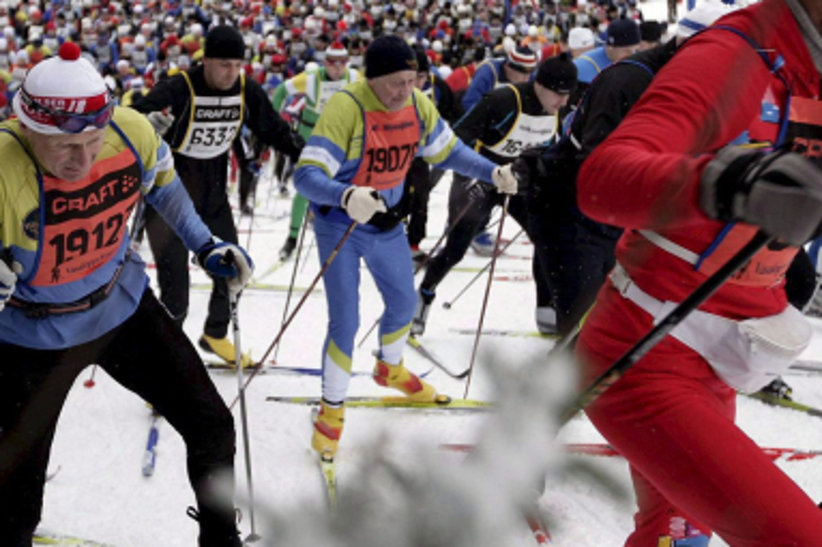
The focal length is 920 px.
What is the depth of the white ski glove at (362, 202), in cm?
426.2
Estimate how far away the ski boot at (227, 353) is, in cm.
598.0
